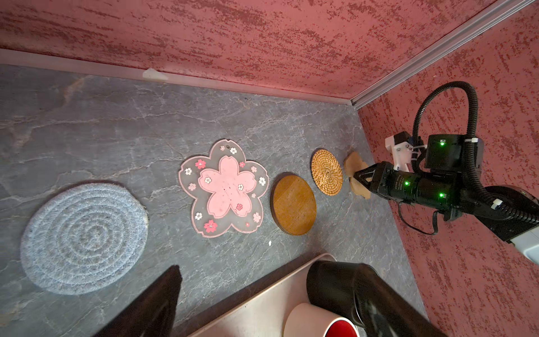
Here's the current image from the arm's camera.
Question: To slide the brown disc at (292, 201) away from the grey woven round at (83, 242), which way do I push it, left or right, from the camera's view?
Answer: Right.

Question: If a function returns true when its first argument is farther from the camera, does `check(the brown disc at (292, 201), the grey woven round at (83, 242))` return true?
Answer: Yes.

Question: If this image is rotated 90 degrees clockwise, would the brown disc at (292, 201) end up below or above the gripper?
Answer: Below.

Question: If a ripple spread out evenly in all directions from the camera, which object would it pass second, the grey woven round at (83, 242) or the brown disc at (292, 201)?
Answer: The brown disc.

